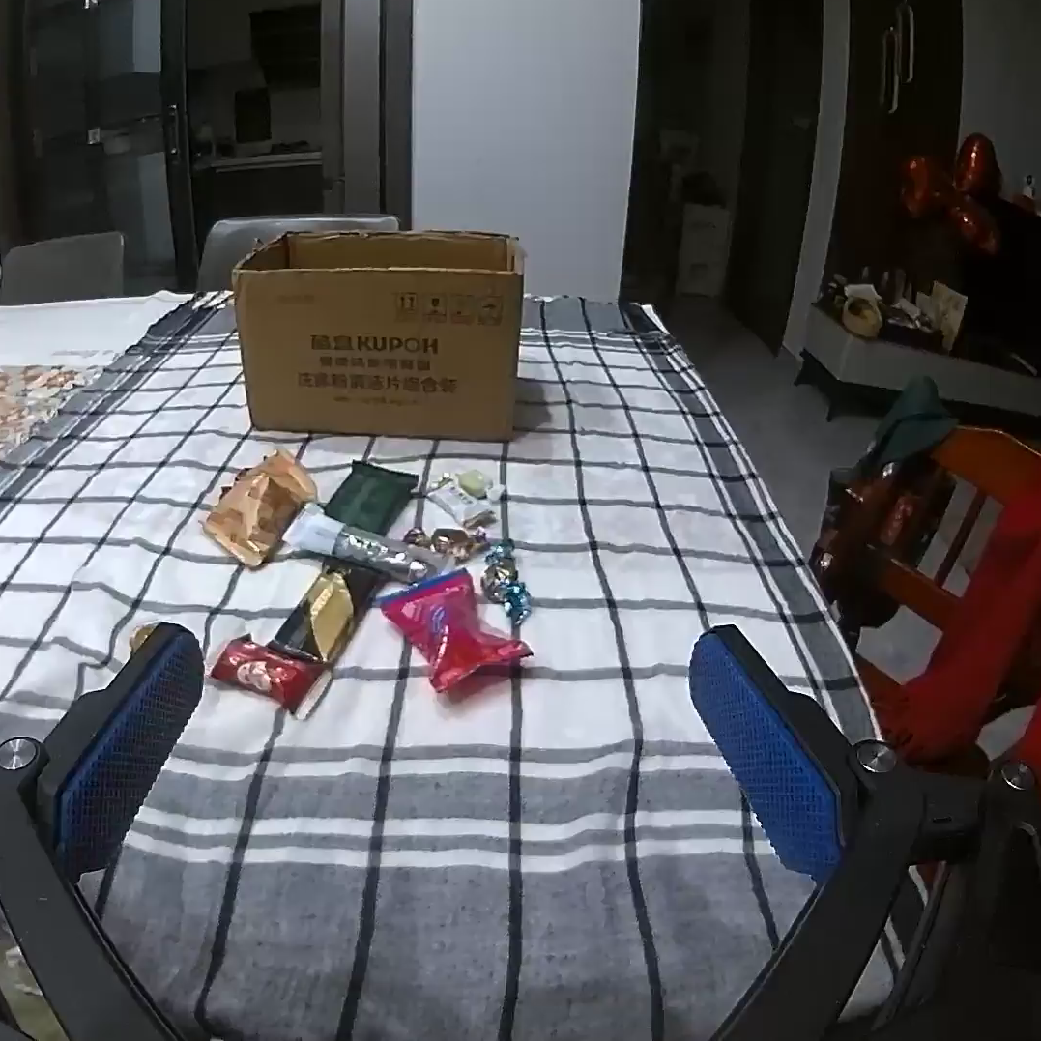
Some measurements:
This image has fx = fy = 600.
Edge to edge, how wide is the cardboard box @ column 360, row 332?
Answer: Looks like 0.226 meters.
